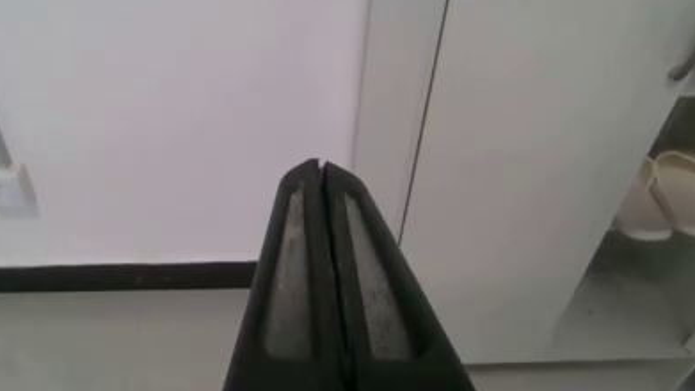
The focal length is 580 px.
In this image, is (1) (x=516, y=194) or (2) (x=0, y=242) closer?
(1) (x=516, y=194)

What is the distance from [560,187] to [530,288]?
170 millimetres

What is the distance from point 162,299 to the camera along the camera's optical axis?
3.392 ft

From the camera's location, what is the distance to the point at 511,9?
19.77 inches

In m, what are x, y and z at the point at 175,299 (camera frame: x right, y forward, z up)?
(-0.321, 1.037, -0.192)

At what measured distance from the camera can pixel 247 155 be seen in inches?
35.39

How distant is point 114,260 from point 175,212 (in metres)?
0.167

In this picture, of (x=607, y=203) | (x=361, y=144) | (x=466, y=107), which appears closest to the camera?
(x=466, y=107)

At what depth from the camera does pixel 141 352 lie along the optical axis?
0.959 metres

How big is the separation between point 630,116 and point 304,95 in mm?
420

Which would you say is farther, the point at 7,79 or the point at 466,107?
the point at 7,79

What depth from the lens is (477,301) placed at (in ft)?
2.516

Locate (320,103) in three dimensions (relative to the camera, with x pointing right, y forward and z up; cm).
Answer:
(-4.3, 85.8, 13.4)

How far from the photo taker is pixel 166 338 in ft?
3.225

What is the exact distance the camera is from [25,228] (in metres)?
0.933

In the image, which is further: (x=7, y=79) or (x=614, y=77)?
(x=7, y=79)

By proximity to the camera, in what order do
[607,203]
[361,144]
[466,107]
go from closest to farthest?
[466,107] < [607,203] < [361,144]

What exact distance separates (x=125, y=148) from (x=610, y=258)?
0.818 m

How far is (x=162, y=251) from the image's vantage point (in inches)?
39.82

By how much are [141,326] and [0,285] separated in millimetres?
280

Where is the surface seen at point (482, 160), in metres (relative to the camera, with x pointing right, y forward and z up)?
(0.132, 0.607, 0.034)

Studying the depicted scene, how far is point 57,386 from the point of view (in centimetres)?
89.8

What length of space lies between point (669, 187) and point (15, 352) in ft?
3.425
